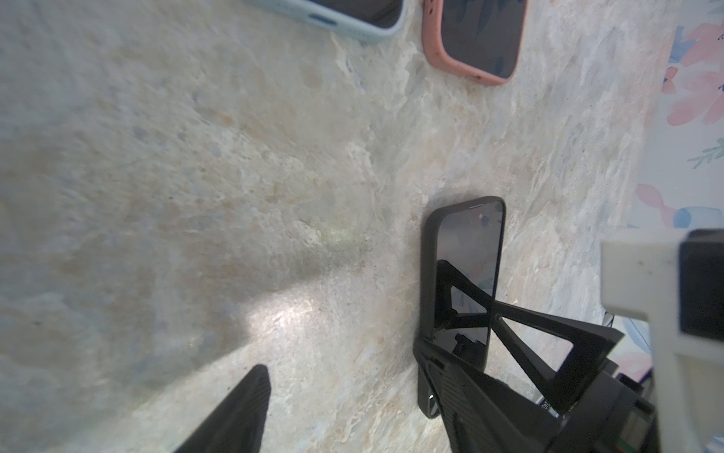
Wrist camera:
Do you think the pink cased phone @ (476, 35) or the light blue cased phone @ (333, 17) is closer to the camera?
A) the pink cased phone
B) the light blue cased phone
B)
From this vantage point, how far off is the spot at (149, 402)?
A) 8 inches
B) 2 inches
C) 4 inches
C)
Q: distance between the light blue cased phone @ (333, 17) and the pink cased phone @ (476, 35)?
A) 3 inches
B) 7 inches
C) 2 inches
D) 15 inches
A)
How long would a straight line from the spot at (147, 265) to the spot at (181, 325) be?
1 inch.
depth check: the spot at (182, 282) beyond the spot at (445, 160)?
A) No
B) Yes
A)
